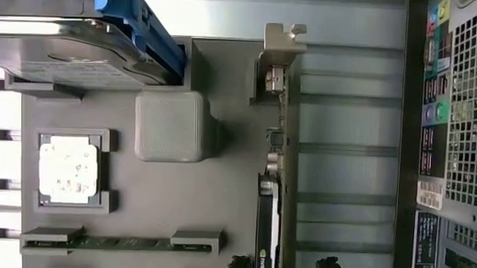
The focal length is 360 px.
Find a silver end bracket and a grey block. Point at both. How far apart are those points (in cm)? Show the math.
Silver end bracket: at (278, 52), depth ~ 16.9 cm
Grey block: at (170, 126), depth ~ 14.5 cm
Difference in the image plane ~ 5.7 cm
Depth difference = 16.9 - 14.5 = 2.4 cm
Straight-line distance = sqrt(difference in the image plane**2 + depth difference**2) = sqrt(5.7**2 + 2.4**2) = 6.2 cm
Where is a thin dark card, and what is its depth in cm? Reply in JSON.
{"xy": [267, 230], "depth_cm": 21.4}
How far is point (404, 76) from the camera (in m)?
0.274
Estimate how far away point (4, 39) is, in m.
0.145
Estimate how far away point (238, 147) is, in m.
0.288
